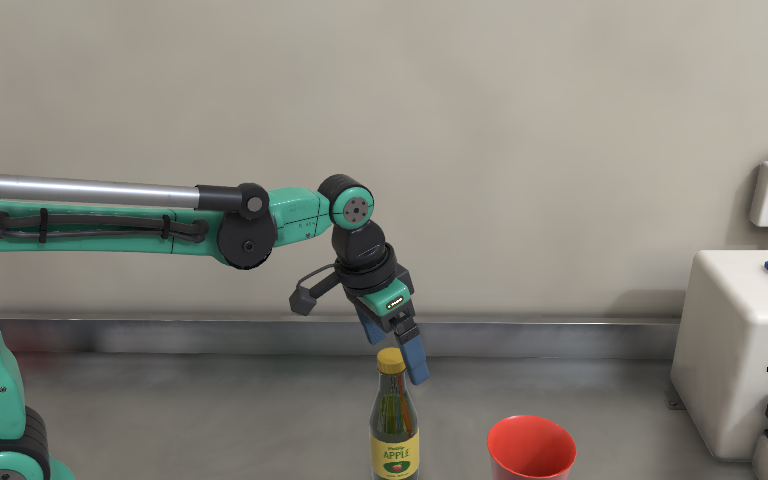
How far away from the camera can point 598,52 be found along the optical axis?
29.66 inches

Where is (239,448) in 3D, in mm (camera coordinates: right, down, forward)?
(-176, 254, 774)

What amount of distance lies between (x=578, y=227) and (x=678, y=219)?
5.05 inches

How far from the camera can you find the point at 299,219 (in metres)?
0.520

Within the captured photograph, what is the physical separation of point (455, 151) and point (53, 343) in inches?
26.39

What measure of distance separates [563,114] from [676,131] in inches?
5.56

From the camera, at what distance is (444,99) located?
31.08 inches

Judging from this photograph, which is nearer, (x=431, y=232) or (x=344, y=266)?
(x=344, y=266)

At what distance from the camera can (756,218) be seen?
2.632 feet

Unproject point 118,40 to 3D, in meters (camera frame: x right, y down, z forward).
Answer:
(-0.328, -0.246, 0.785)

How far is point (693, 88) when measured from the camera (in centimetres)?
76.4

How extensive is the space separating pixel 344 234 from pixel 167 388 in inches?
18.63

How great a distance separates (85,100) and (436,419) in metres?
0.610

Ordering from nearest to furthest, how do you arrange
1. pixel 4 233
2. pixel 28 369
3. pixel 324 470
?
pixel 4 233, pixel 324 470, pixel 28 369

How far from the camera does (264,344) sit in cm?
94.1

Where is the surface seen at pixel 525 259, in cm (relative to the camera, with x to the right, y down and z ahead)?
(19.5, 2.7, 87.6)

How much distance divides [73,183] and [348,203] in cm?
21.2

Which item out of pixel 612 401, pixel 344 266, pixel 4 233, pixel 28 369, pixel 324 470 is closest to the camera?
pixel 4 233

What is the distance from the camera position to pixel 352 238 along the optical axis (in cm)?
55.1

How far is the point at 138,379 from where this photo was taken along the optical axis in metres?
0.905

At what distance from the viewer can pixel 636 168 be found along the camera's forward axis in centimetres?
81.0

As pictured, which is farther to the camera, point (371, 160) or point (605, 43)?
point (371, 160)

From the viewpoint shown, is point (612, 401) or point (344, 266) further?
point (612, 401)
